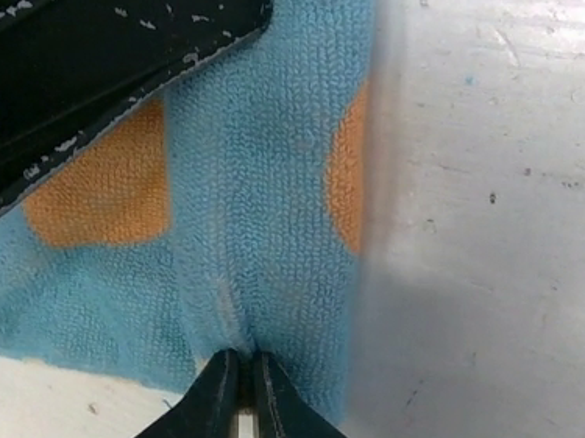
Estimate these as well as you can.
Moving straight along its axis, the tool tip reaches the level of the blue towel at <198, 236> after 20 mm.
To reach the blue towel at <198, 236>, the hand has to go left.
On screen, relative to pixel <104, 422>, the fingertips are higher.
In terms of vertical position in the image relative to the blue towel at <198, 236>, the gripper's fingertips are further down.
